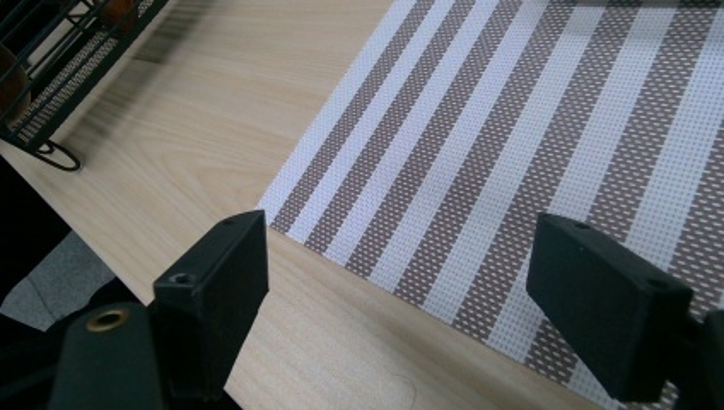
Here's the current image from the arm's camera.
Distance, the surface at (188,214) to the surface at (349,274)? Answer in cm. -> It comes to 10.4cm.
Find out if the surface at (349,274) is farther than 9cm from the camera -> yes
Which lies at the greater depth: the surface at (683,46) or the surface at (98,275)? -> The surface at (98,275) is deeper.
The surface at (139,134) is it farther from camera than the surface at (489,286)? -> yes
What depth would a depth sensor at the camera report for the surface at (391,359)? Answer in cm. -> About 12.0cm.
